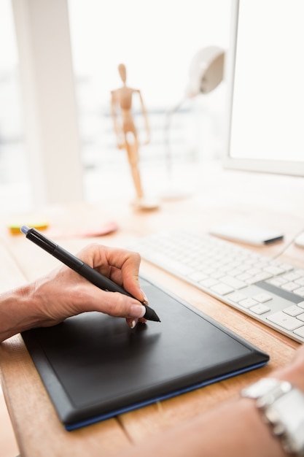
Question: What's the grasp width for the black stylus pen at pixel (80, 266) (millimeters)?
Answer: The black stylus pen at pixel (80, 266): about 11 millimeters.

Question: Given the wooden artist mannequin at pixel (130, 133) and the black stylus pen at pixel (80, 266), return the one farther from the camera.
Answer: The wooden artist mannequin is the more distant one.

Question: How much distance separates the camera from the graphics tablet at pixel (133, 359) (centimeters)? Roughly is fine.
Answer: Its depth is about 46 centimeters.

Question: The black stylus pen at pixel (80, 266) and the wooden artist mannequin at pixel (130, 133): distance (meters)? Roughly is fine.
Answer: Around 0.56 meters, point to point.

